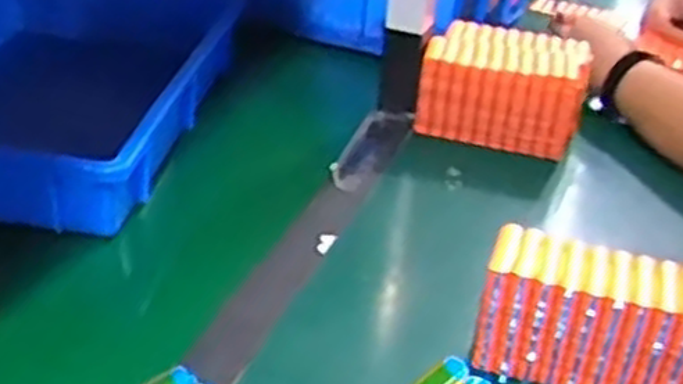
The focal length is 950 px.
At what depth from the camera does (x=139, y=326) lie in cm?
85.2

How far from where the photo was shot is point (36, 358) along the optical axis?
79.0cm

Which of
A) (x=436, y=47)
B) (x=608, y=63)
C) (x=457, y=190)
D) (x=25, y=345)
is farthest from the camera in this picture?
(x=608, y=63)

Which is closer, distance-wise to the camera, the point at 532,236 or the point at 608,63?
the point at 532,236

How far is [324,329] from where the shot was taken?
728mm

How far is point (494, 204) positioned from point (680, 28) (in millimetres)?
477

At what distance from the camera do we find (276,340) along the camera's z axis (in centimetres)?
69.7

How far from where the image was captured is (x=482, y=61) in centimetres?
99.8

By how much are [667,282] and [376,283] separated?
0.23 meters

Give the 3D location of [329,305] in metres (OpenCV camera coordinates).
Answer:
(-0.009, 0.090, 0.747)

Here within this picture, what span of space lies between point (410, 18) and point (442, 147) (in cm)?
15.4

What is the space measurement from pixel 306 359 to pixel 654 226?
1.305 feet

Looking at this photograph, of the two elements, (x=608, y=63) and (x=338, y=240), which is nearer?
(x=338, y=240)

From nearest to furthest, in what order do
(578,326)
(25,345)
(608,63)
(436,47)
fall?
(578,326), (25,345), (436,47), (608,63)

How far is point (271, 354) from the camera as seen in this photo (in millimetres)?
689

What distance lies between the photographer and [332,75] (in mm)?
1204

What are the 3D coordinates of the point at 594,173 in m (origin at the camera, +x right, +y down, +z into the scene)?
(0.254, -0.018, 0.948)

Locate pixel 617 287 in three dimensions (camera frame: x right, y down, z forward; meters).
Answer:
(0.197, 0.068, 0.674)

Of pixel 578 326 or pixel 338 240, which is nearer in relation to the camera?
pixel 578 326

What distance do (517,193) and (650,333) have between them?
33.6cm

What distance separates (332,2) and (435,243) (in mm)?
476

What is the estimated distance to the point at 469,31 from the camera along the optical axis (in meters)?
1.06

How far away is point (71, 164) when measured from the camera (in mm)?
751
